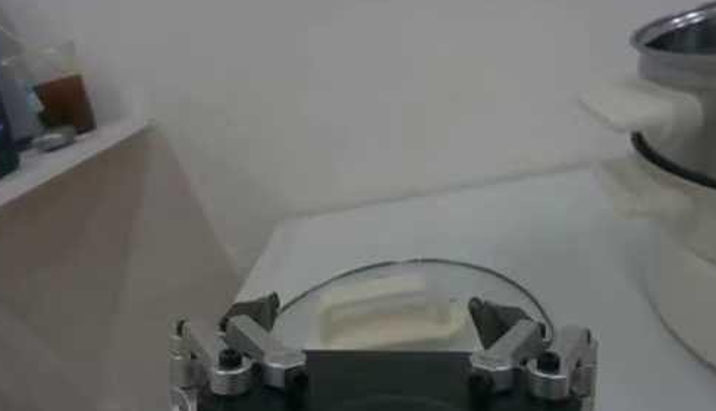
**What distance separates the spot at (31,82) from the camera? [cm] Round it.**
66 cm

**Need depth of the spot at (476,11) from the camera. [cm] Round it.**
61 cm

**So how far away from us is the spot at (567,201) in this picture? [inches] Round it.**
23 in

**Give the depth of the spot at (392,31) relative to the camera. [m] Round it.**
0.63 m

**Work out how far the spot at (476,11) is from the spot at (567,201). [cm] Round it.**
27 cm

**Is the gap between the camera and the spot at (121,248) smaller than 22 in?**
no

